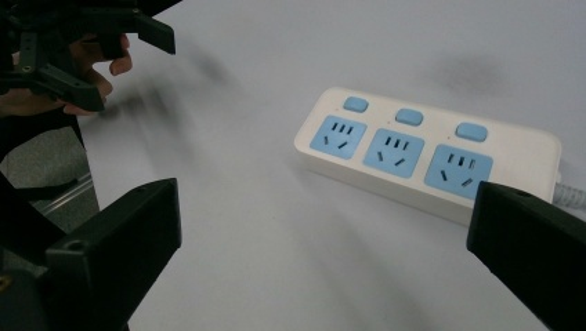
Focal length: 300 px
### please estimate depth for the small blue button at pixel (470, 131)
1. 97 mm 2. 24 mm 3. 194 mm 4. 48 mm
3

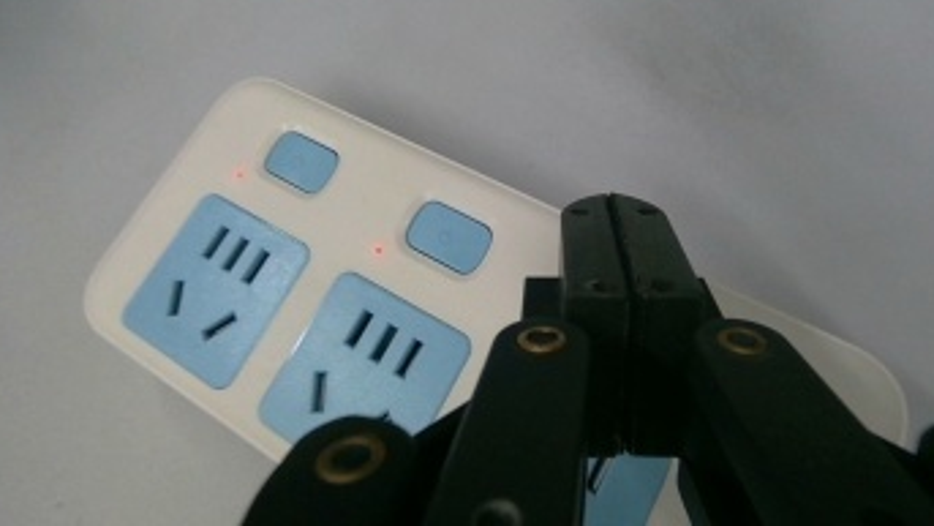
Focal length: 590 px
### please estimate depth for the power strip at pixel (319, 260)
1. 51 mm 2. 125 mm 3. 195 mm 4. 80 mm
2

